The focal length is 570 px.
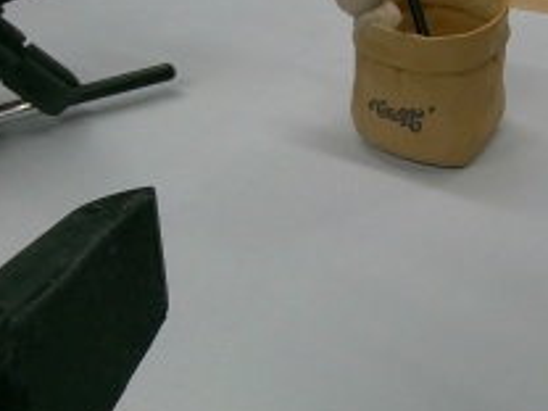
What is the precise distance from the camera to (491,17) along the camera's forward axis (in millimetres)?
275

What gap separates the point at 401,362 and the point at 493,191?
0.351 ft

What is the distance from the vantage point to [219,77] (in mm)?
417

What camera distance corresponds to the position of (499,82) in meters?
0.272

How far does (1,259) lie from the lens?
31.3 cm

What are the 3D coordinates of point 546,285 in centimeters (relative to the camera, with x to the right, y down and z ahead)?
(11.3, 3.4, 22.5)

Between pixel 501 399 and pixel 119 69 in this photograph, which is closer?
pixel 501 399

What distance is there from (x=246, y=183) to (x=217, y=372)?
0.116 meters

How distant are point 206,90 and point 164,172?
0.090 metres

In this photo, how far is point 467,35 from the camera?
242 mm

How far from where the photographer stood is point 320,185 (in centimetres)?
30.4

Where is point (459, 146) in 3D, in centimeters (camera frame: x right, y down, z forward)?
(9.4, -3.0, 28.0)

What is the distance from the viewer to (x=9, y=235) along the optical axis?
1.072 ft

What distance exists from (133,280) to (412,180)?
0.749 feet

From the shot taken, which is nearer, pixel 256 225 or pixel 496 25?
pixel 496 25

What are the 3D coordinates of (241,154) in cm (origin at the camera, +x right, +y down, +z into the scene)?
(-1.8, -3.0, 34.1)

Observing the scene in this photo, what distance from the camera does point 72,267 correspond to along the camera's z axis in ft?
0.237

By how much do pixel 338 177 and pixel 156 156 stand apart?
0.381 ft

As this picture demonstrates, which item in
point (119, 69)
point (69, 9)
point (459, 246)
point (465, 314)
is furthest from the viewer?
point (69, 9)

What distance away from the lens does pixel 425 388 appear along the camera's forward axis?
20.6 cm

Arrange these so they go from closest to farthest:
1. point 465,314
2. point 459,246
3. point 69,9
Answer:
point 465,314, point 459,246, point 69,9

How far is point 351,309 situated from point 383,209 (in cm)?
6.2

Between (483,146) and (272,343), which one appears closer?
(272,343)
